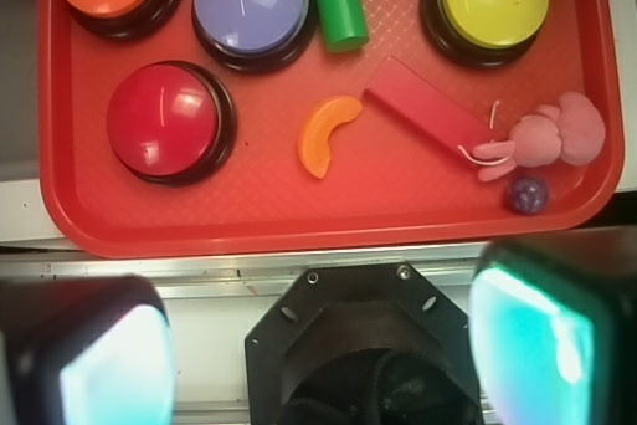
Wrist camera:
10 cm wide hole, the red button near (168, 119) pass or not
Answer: yes
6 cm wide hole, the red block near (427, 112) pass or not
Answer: yes
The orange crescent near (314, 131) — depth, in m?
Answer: The camera is 0.277 m from the orange crescent near (314, 131).
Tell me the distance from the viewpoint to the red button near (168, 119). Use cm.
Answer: About 25.5 cm from the camera.
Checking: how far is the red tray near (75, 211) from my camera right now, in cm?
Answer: Somewhere near 27.5 cm.
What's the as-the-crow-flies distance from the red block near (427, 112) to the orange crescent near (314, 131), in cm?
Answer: About 7.8 cm.
